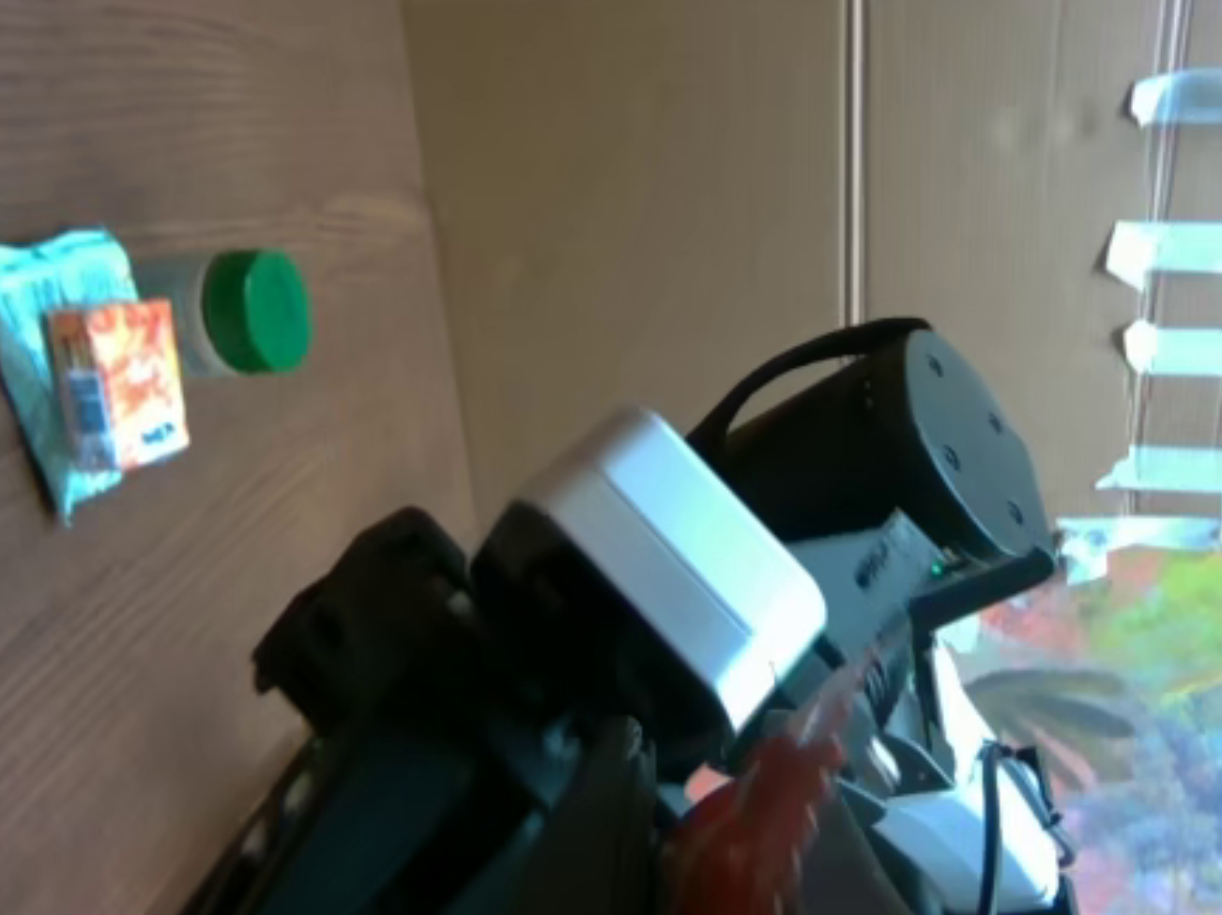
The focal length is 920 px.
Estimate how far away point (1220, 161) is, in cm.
91.1
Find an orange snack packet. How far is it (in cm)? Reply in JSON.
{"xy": [116, 381], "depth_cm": 41.3}
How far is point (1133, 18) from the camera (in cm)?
87.2
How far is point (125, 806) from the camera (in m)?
0.468
